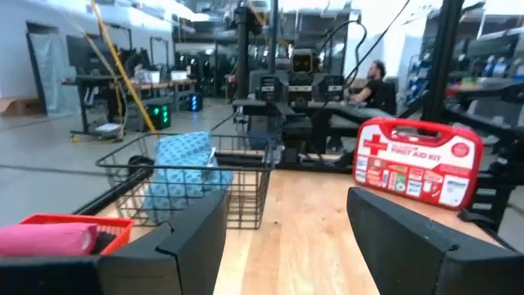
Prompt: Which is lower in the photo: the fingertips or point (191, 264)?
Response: point (191, 264)

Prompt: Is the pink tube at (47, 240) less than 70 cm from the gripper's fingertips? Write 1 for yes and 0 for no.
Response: 1

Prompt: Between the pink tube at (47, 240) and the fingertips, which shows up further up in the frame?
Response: the fingertips

